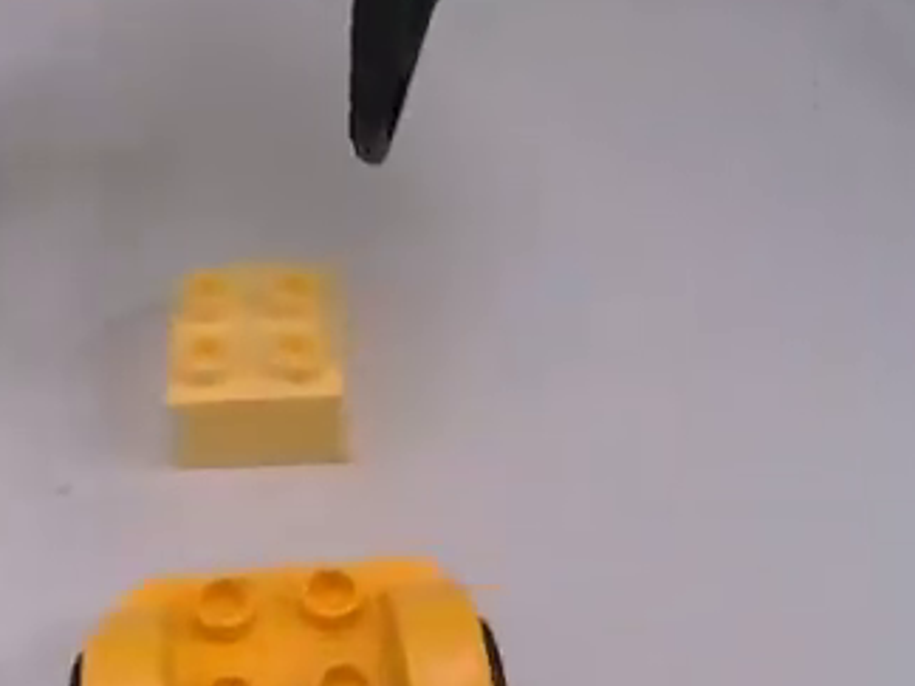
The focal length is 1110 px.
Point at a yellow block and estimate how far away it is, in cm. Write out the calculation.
Position in the image: (258, 368)
Opposite edges: (168, 365), (343, 365)
Apparent size = 343 − 168 = 175 px
True size ≈ 3.3 cm
Distance from the camera = focal length × true size ÷ apparent size = 1110 × 3.3 ÷ 175 = 20.9 cm
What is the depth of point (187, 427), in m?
0.20
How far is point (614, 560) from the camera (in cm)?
19.8
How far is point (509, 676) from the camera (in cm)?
18.3
